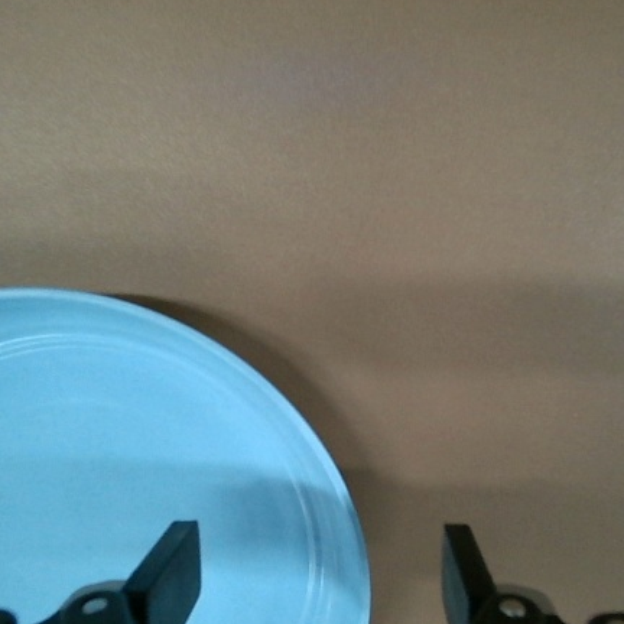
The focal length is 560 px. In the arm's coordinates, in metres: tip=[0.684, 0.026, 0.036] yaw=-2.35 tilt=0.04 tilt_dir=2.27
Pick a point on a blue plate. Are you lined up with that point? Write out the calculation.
Blue plate: at (71, 422)
Spot straight below the gripper: (328, 516)
Gap right in the picture ≈ -0.087 m
Gap up in the picture ≈ 0.030 m
Picture right, in the arm's axes = (cos(yaw), sin(yaw)) = (cos(-2.35), sin(-2.35)) = (-0.703, -0.711)
Picture up, in the arm's axes = (-sin(yaw), cos(yaw)) = (0.711, -0.703)
Move = gap right · picture right + gap up · picture up = -0.087 · (-0.703, -0.711) + 0.030 · (0.711, -0.703) = (0.082, 0.041) m
Target = tip + move = (0.684, 0.026) + (0.082, 0.041) = (0.766, 0.067) m
Length of the move = √(0.082² + 0.041²) = 0.092 m
Lined up (within 0.02 m)? 0.092 ≥ 0.02, so no
